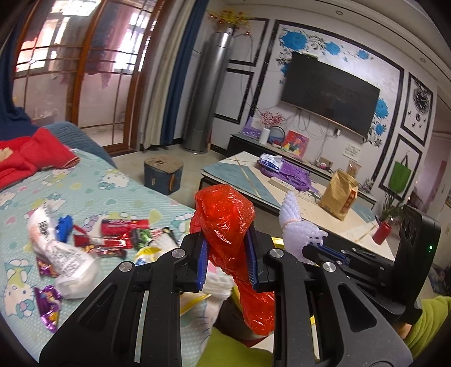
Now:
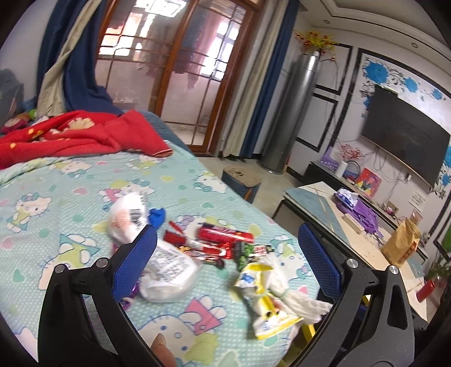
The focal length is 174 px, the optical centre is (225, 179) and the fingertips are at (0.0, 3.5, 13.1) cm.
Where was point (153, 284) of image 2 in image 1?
[59, 281]
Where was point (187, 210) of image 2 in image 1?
[93, 211]
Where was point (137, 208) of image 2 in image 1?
[44, 220]
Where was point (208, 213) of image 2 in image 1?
[111, 210]
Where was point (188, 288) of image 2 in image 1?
[92, 281]
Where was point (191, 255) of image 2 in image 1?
[95, 251]
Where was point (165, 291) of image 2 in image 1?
[72, 286]
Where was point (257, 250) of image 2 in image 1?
[154, 234]
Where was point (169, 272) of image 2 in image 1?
[69, 268]
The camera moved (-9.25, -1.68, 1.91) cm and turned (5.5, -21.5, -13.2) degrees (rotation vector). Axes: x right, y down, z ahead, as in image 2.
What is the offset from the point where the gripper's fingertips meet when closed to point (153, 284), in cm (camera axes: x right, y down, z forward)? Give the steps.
In image 1: (59, 281)
Lens distortion: too large to triangulate
Estimated depth ≈ 14.0 cm
Right of the camera ≈ -7.2 cm
Down from the camera ≈ 10.5 cm
From the fingertips = (right, down, depth) − fingertips = (-7.2, 10.5, 14.0) − (0.0, 3.5, 13.1) = (-7.2, 7.0, 0.9) cm
Would the fingertips close on that exact spot? no
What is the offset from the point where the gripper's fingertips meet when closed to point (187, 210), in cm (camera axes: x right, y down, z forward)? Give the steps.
In image 1: (93, 211)
Lens distortion: too large to triangulate
Estimated depth ≈ 34.5 cm
Right of the camera ≈ -7.7 cm
Down from the camera ≈ 6.3 cm
From the fingertips = (right, down, depth) − fingertips = (-7.7, 6.3, 34.5) − (0.0, 3.5, 13.1) = (-7.7, 2.8, 21.4) cm
Would the fingertips close on that exact spot? no
